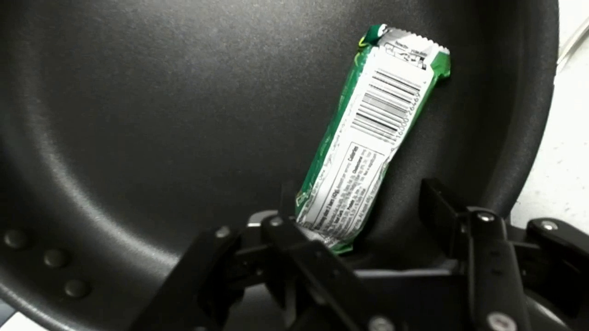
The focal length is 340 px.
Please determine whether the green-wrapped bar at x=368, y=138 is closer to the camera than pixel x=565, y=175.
Yep
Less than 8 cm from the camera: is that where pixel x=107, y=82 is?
Nope
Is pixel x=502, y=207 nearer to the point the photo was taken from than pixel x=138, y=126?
Yep
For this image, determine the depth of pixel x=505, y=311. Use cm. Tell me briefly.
7.2 cm or so.
